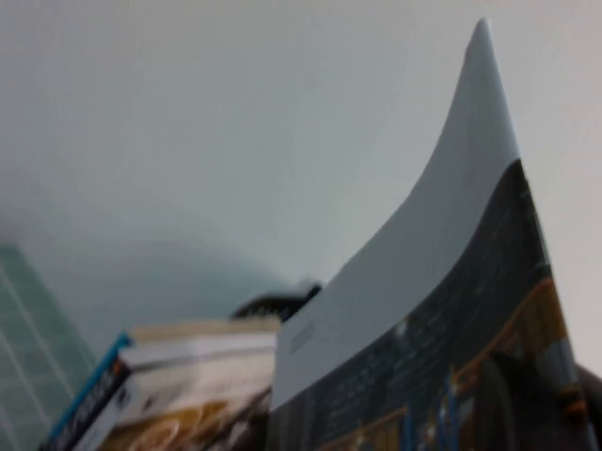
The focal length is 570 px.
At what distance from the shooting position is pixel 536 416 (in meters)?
0.09

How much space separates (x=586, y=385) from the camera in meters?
0.10

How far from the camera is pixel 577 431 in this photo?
8.5cm

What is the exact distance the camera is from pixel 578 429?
8.6 centimetres

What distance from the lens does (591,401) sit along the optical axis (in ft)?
0.30

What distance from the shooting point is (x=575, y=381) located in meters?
0.10
